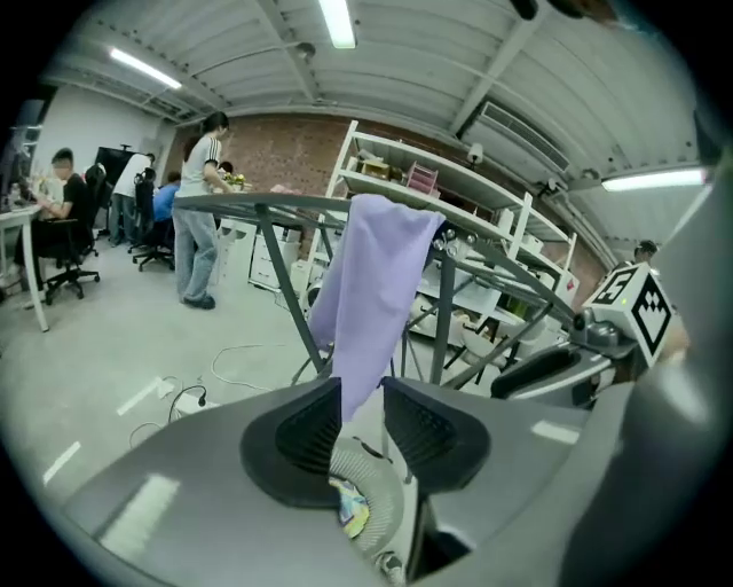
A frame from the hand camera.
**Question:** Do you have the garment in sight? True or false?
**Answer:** True.

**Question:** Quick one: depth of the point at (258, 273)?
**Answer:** Around 1.87 meters.

